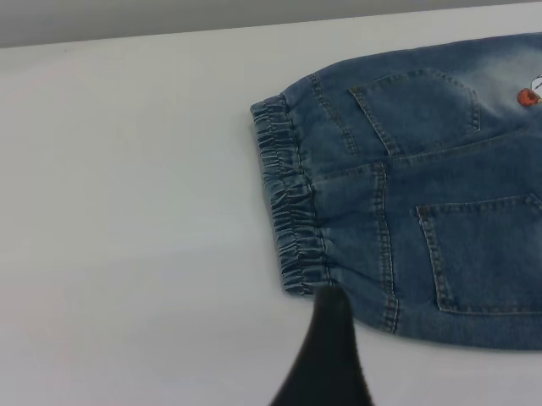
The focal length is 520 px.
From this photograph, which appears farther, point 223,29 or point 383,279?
point 223,29

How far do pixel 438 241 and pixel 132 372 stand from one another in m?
0.299

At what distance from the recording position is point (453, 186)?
531mm

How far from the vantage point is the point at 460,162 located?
54.6cm

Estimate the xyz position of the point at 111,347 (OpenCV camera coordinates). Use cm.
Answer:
(-14.3, 12.0, 45.1)

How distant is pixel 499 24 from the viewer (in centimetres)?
69.4

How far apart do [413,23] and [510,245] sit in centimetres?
35.9

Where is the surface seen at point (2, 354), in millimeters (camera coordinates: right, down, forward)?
(-235, 126, 450)

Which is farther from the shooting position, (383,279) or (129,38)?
(129,38)

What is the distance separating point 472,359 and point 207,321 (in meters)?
0.227

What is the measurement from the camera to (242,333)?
0.455 metres

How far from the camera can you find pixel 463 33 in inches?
26.98

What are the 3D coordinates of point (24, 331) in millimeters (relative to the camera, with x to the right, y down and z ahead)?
(-222, 108, 462)

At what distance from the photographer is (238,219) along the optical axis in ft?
1.718

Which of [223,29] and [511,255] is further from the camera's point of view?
[223,29]

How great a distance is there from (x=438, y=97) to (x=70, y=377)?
0.478 meters

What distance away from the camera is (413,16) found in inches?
28.11

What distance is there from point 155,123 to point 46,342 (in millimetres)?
270

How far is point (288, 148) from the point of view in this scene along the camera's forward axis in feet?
1.842

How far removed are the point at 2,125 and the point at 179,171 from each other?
0.224 m

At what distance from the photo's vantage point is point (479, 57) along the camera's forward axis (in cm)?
64.3
